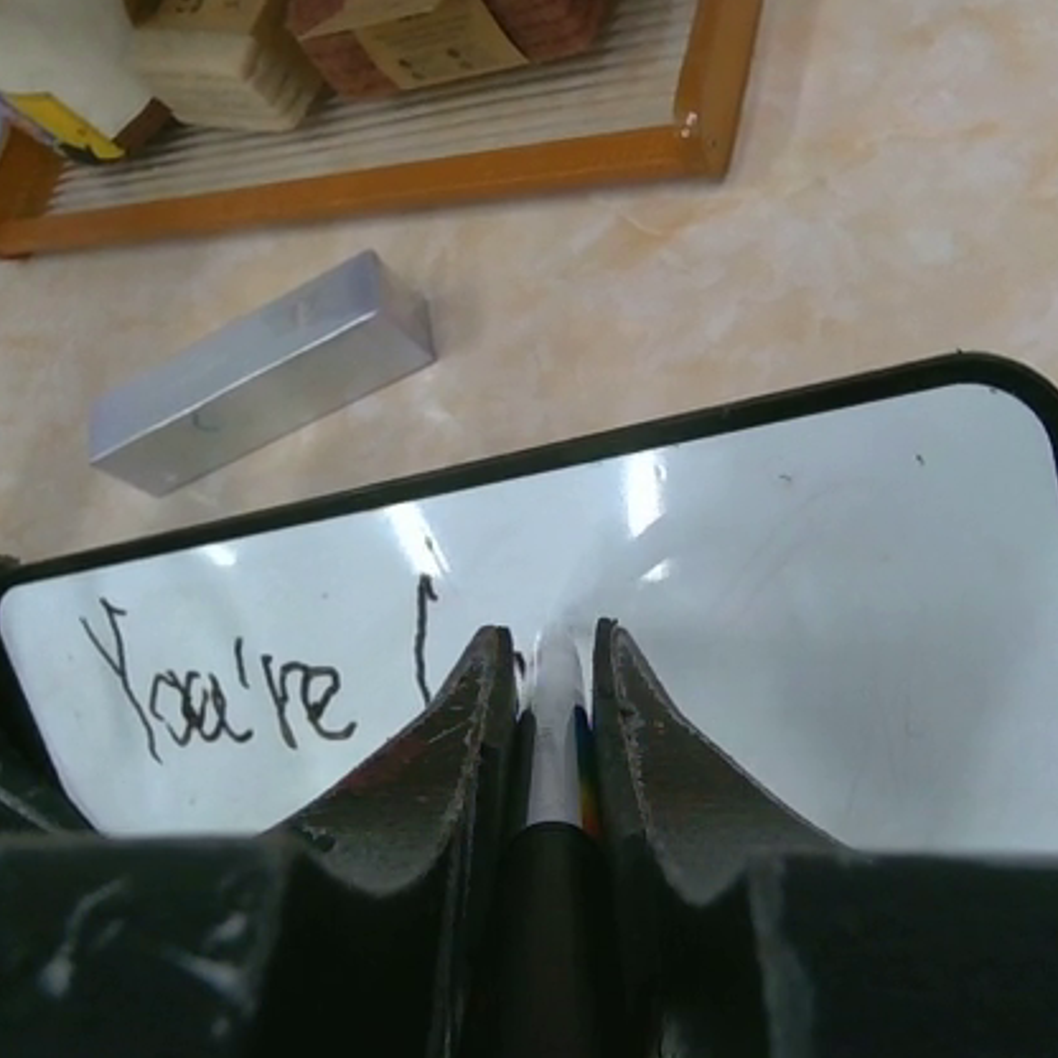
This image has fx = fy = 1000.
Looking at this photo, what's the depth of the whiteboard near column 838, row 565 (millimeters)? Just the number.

200

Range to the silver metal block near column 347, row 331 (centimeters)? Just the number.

42.2

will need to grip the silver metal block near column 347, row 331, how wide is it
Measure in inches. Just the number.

2.1

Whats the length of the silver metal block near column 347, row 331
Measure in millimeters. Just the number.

172

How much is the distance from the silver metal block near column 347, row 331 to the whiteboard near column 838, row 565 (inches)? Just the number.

11.2

